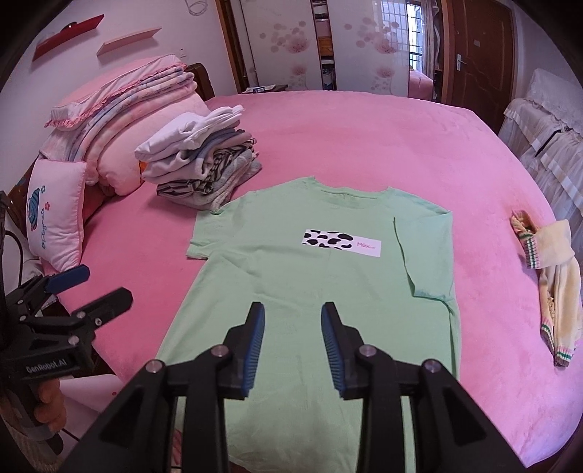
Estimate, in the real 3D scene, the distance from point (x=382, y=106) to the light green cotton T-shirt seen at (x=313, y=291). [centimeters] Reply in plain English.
approx 106.6 centimeters

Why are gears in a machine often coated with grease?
Grease reduces friction and wear between the gear teeth as they turn.

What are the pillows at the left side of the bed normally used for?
They are normally used to support a person's head while resting or sleeping.

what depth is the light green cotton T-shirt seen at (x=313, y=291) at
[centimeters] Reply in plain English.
Roughly 32.9 centimeters from the viewpoint.

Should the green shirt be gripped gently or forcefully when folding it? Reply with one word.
Gently

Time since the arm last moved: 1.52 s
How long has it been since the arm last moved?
It has been 1.52 s since the arm last moved.

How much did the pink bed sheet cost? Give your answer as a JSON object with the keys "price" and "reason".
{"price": null, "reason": "The photo doesn't show what the sheet cost."}

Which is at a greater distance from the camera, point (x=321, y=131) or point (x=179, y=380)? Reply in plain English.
It's point (x=321, y=131).

